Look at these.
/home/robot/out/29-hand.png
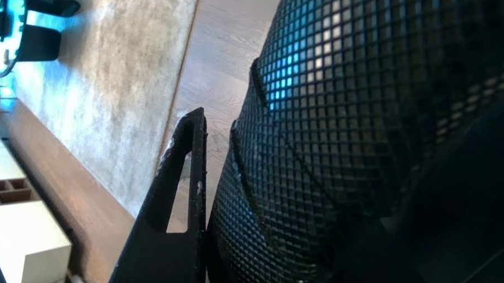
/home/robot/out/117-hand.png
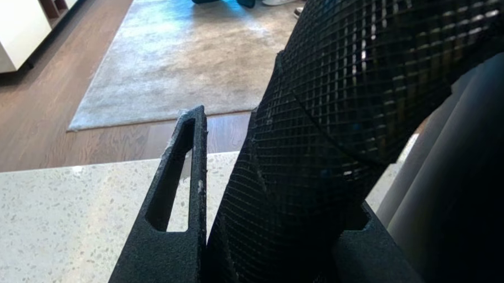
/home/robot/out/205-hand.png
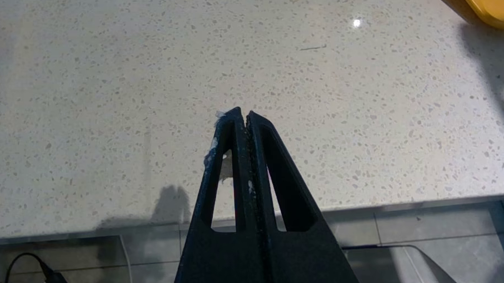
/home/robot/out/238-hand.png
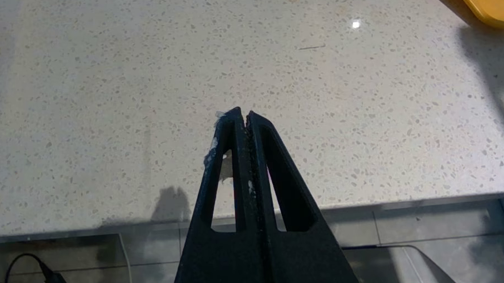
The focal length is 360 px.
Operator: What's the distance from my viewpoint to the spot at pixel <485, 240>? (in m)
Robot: 1.17 m
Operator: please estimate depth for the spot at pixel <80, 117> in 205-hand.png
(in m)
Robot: 0.31 m
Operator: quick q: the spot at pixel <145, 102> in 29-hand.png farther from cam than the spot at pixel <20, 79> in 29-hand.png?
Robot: nope
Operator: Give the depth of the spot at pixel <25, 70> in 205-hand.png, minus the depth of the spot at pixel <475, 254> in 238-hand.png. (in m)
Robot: -0.83 m
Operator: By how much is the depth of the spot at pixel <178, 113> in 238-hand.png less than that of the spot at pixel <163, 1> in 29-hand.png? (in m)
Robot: 1.49 m
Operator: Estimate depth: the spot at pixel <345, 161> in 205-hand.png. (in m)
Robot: 0.31 m
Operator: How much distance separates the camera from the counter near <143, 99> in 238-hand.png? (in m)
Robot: 0.32 m
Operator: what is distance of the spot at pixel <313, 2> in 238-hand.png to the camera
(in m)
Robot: 0.38 m
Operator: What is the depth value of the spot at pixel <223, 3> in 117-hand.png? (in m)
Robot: 2.74 m
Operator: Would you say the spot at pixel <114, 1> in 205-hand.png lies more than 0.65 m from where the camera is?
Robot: nope
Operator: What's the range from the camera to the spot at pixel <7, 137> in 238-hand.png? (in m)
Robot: 0.30 m
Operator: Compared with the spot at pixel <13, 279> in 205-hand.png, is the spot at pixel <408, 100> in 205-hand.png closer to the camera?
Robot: yep
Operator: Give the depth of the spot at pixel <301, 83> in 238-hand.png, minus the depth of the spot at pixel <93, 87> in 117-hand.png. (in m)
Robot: -1.69 m
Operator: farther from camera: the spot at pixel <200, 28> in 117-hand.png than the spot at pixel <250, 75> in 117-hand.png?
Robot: yep
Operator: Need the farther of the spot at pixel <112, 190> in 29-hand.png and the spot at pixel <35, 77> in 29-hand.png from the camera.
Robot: the spot at pixel <35, 77> in 29-hand.png
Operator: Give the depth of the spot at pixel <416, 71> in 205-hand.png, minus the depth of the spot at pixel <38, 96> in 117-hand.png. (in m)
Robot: -1.67 m
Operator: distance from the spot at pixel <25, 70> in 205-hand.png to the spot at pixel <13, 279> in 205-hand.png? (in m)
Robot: 0.98 m
